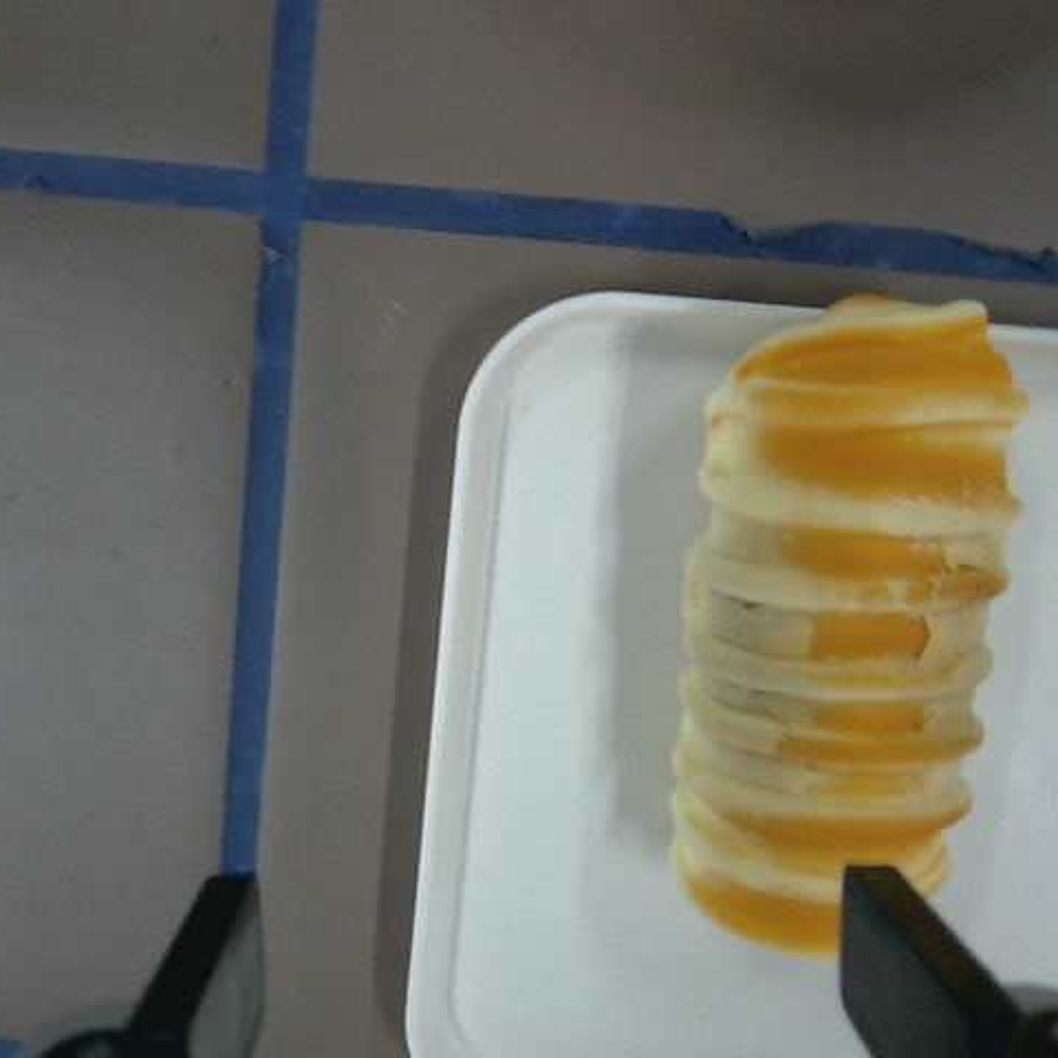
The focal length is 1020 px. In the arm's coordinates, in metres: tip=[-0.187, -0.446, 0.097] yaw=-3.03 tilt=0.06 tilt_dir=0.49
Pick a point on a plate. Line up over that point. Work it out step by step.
Plate: at (560, 946)
Where the gripper would land: (542, 715)
Gap right in the picture ≈ 0.004 m
Gap up in the picture ≈ -0.064 m
Picture right, in the arm's axes = (cos(yaw), sin(yaw)) = (cos(-3.03), sin(-3.03)) = (-0.994, -0.111)
Picture up, in the arm's axes = (-sin(yaw), cos(yaw)) = (0.111, -0.994)
Move = gap right × picture right + gap up × picture up = 0.004 × (-0.994, -0.111) + (-0.064) × (0.111, -0.994) = (-0.011, 0.063) m
Goal = tip + move = (-0.187, -0.446) + (-0.011, 0.063) = (-0.198, -0.383) m
Distance to move = √((-0.011)² + 0.063²) = 0.064 m
Already lined up (within 0.02 m)? 0.064 ≥ 0.02, so no
